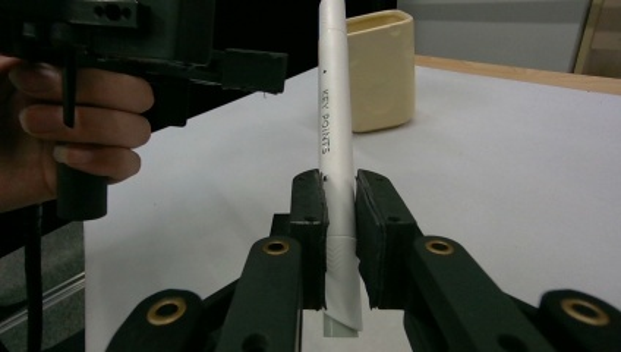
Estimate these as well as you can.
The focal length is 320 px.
What's the depth of point [410, 129] in this frame (mm)?
about 349 mm
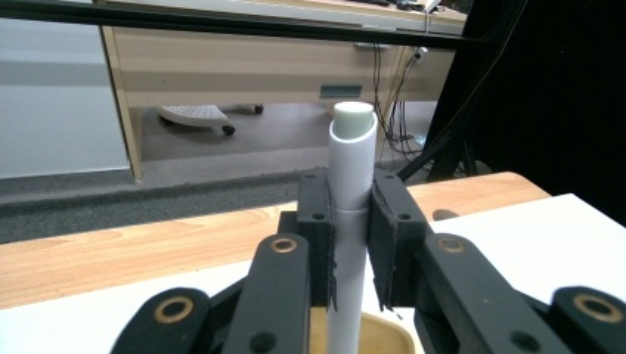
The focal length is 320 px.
What's the depth of the tube located at [350, 221] in this frame (mm)?
about 99 mm
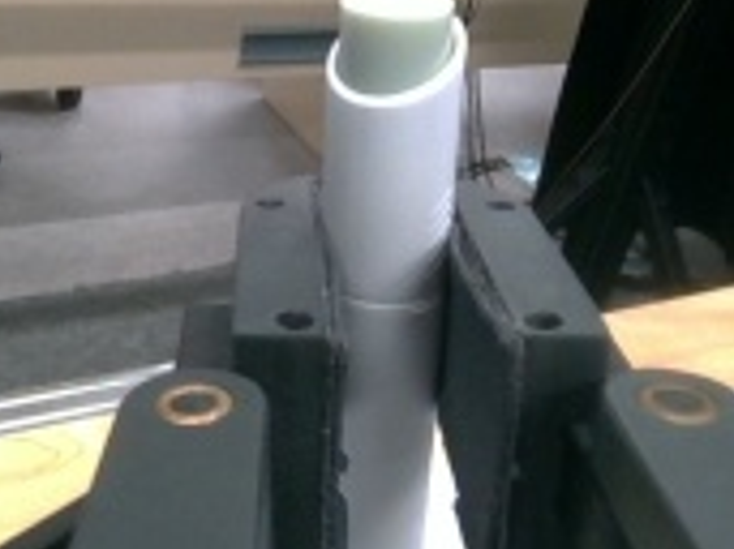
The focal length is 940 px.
What's the depth of the marker located at [388, 225] in this frame (mm)?
about 95 mm
